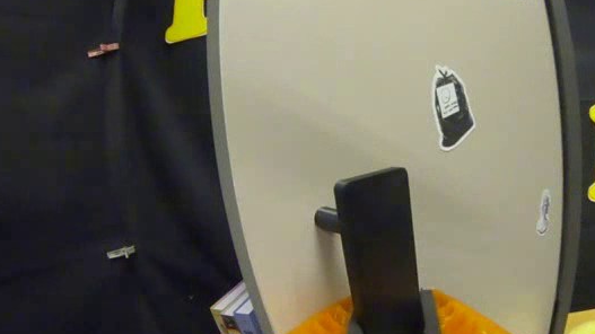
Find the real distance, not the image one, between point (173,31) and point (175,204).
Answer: 24 inches
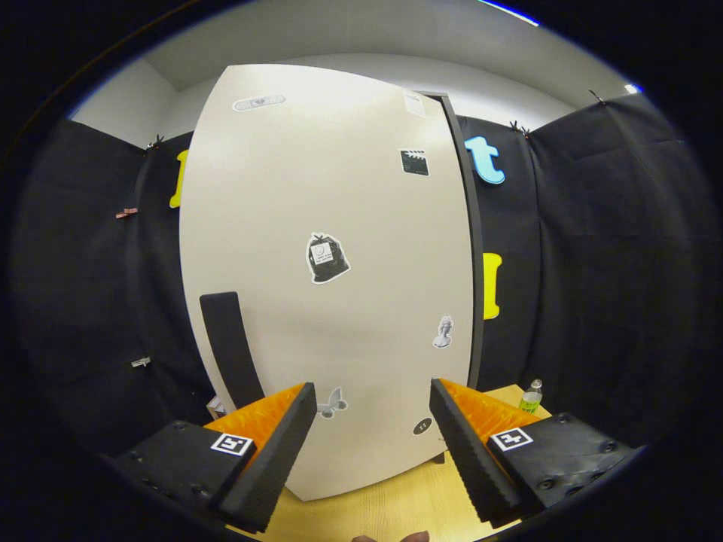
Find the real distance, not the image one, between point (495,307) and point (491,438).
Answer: 22 inches
